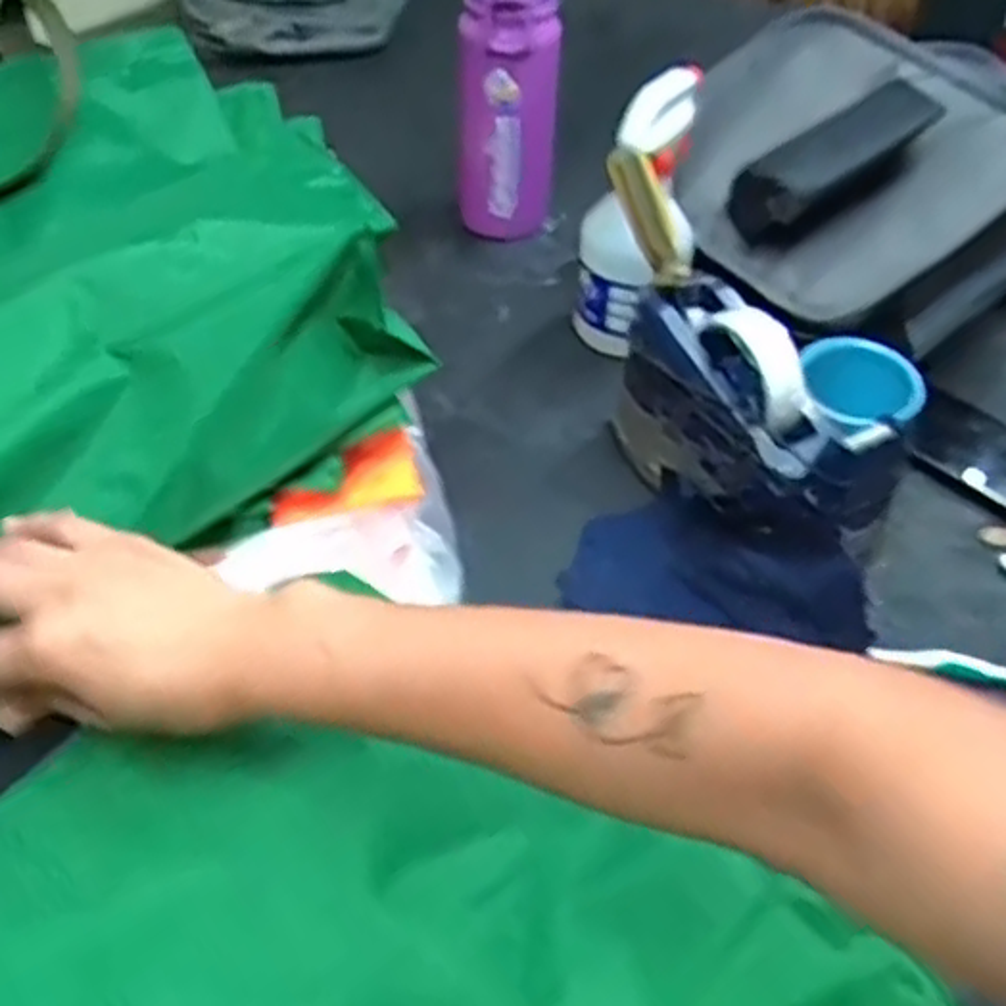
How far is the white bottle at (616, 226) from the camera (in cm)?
74.3
